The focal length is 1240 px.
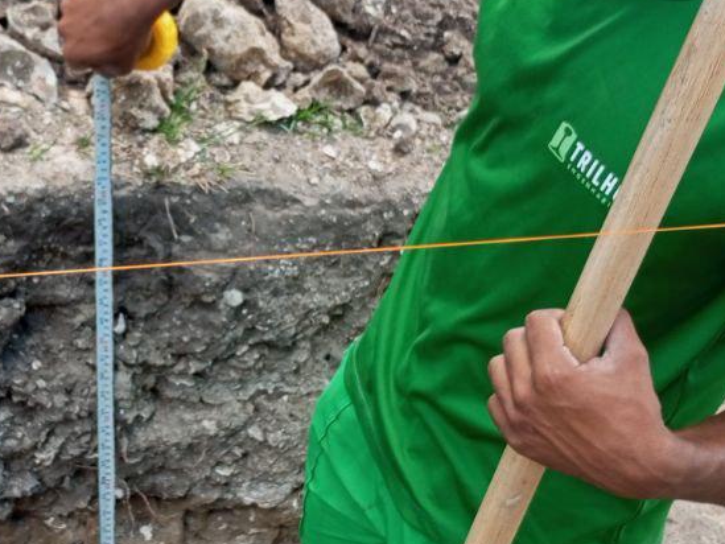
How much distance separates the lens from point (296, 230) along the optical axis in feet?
8.88

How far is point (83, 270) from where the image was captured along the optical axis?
8.12ft

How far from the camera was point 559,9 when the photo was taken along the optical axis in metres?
1.70

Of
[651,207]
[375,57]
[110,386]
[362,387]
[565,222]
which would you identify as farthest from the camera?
[375,57]

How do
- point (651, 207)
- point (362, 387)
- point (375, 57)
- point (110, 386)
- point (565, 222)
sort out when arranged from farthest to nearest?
point (375, 57), point (110, 386), point (362, 387), point (565, 222), point (651, 207)

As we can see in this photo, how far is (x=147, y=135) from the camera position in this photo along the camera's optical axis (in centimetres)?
266

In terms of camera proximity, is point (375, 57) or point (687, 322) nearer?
point (687, 322)

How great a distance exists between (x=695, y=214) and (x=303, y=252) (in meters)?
1.25

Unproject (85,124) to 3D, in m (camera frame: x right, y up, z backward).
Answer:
(-0.60, 0.32, -2.65)

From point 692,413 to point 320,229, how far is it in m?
1.05

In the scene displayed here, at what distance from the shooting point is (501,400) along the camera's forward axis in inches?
63.6

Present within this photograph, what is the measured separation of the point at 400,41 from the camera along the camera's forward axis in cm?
313

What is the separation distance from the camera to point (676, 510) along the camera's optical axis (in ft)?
13.6

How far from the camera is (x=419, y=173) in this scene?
2876 millimetres

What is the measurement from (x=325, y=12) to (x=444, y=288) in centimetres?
136

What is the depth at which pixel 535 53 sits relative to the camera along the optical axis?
1.72m

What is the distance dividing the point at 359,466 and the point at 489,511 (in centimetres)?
55

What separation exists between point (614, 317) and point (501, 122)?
0.41m

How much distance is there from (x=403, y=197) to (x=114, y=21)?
93cm

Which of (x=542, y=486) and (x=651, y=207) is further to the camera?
(x=542, y=486)

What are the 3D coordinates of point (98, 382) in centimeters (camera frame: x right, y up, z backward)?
(-56, -23, -260)

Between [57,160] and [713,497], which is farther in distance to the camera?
[57,160]

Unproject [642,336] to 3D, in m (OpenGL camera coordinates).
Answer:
(0.38, -0.09, -1.80)
